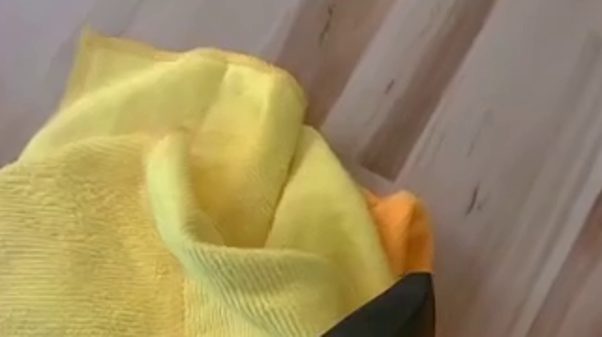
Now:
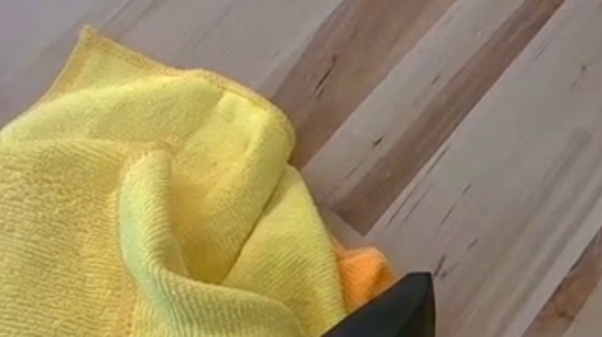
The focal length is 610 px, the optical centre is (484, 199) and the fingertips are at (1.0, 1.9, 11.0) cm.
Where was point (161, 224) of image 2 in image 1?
[188, 200]
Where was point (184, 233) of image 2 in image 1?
[216, 207]
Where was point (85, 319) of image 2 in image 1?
[141, 305]
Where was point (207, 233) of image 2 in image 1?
[238, 203]
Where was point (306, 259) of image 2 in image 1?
[339, 211]
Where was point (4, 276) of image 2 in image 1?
[59, 277]
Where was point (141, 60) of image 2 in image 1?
[143, 51]
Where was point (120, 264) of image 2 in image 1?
[163, 249]
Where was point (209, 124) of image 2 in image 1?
[219, 100]
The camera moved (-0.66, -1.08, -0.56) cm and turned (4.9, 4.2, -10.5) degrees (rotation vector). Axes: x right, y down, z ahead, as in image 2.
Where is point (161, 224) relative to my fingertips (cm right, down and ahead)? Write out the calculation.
In image 1: (188, 200)
Lens distortion: small
Without the rotation = (188, 200) rotated by (-4.9, -4.2, 10.5) degrees = (131, 193)
Parallax in y = 193 − 224 = -31 px
Pixels from centre = 193 − 199 = -6 px
Depth = (focal length × move down − pixels from centre × move ahead) ÷ parallax = (610 × (-1.08) − (-6) × (-0.56)) ÷ (-31) = (-658.8 − 3.36) ÷ (-31) = -662.16 ÷ (-31) = 21.4 cm
Right of the camera = (x − centre x) × depth ÷ focal length = (161 − 484) × 21.4 ÷ 610 = -11.3 cm
Down from the camera = (y − centre y) × depth ÷ focal length = (224 − 199) × 21.4 ÷ 610 = 0.9 cm
From the fingertips = (right, down, depth) − fingertips = (-11.3, 0.9, 21.4) − (1.0, 1.9, 11.0) = (-12.3, -1.0, 10.4) cm
Between the fingers? no
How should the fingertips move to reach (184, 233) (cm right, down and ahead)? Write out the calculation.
In image 1: (216, 207)
Lens distortion: small
Without the rotation = (216, 207) rotated by (-4.9, -4.2, 10.5) degrees = (159, 205)
Parallax in y = 205 − 233 = -28 px
Pixels from centre = 205 − 199 = 6 px
Depth = (focal length × move down − pixels from centre × move ahead) ÷ parallax = (610 × (-1.08) − 6 × (-0.56)) ÷ (-28) = (-658.8 − (-3.36)) ÷ (-28) = -655.44 ÷ (-28) = 23.4 cm
Right of the camera = (x − centre x) × depth ÷ focal length = (184 − 484) × 23.4 ÷ 610 = -11.5 cm
Down from the camera = (y − centre y) × depth ÷ focal length = (233 − 199) × 23.4 ÷ 610 = 1.3 cm
From the fingertips = (right, down, depth) − fingertips = (-11.5, 1.3, 23.4) − (1.0, 1.9, 11.0) = (-12.5, -0.6, 12.4) cm
Between the fingers? no
